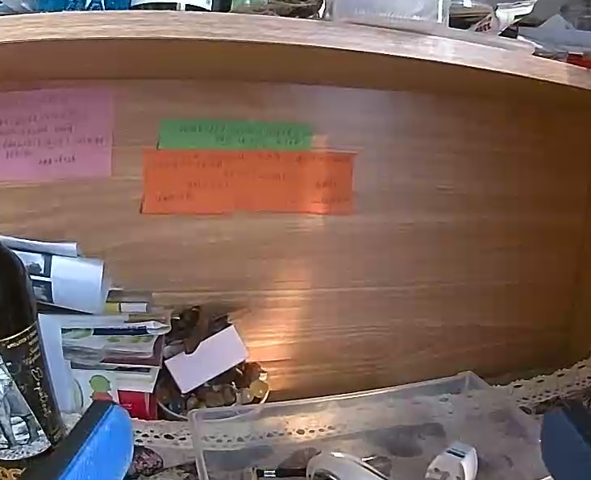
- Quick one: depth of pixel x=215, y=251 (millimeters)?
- about 476mm
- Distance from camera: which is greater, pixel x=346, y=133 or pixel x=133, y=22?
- pixel x=346, y=133
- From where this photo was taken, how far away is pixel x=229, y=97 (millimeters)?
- about 444mm
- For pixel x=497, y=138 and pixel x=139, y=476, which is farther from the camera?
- pixel x=497, y=138
